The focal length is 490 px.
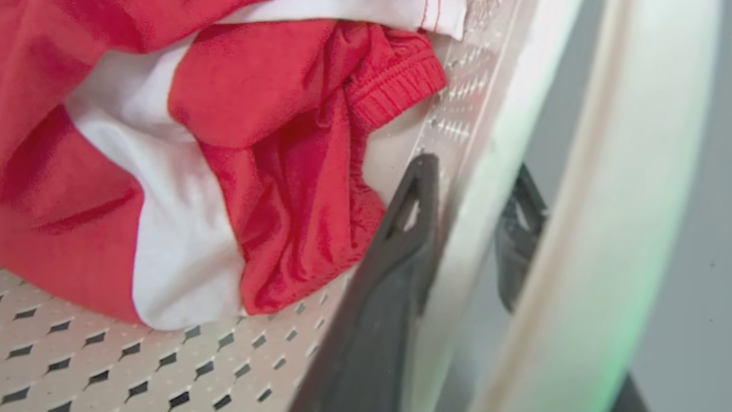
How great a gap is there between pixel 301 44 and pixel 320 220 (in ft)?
0.235

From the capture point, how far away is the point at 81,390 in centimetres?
18.7

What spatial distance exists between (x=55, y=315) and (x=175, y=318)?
40mm

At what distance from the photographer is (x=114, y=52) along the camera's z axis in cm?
17.8

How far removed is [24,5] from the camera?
16.5cm

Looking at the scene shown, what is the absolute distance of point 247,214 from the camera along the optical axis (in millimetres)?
195

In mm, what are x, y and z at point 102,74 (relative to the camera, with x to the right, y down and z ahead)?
(-89, -45, 178)

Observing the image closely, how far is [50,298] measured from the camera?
204mm

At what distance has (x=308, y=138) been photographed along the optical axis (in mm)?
208

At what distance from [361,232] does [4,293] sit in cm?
12.6

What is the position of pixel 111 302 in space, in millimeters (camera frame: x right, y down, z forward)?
(-90, 33, 198)

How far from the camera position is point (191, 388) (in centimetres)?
19.7

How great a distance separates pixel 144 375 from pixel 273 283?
2.07 inches

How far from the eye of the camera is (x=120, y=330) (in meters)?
0.204

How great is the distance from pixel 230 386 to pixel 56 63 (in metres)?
0.124

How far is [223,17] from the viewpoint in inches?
7.11

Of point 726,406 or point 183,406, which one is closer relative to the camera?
point 183,406

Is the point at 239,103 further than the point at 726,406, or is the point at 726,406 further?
the point at 726,406

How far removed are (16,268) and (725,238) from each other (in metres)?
0.332

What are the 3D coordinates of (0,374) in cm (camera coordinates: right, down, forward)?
(-11.5, 5.3, 18.2)
